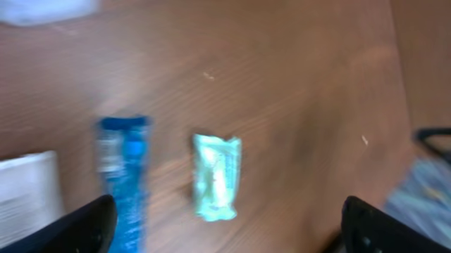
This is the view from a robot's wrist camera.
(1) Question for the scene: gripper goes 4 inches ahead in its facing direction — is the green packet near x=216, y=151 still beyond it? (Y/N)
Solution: Y.
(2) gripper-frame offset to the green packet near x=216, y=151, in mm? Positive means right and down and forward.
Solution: -15, 123, 239
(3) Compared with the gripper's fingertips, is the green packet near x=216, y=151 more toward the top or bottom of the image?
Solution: Top.
